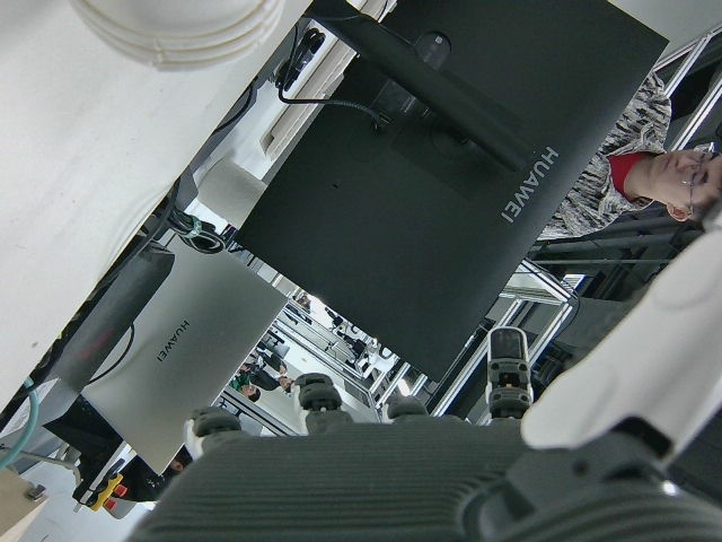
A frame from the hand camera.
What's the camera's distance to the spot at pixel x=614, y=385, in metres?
0.073 metres.

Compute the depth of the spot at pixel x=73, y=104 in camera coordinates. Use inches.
10.0 inches.

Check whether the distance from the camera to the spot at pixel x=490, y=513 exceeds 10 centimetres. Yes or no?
No.

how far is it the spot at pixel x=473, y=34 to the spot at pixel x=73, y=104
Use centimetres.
54.0 centimetres.

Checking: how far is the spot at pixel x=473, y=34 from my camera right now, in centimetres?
65.9 centimetres.

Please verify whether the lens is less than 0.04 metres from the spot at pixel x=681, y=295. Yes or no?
No.

